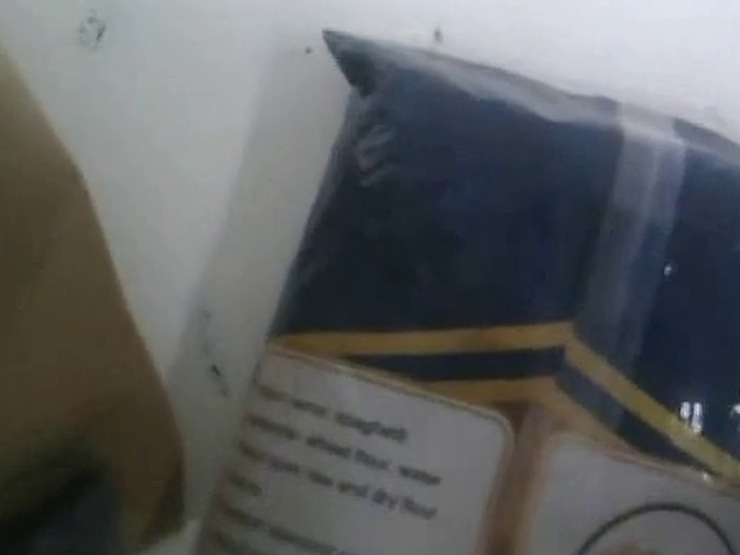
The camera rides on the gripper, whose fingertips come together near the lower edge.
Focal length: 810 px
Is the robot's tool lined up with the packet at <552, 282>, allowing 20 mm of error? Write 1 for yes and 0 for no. 0
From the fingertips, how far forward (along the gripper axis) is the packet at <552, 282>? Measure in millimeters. 10
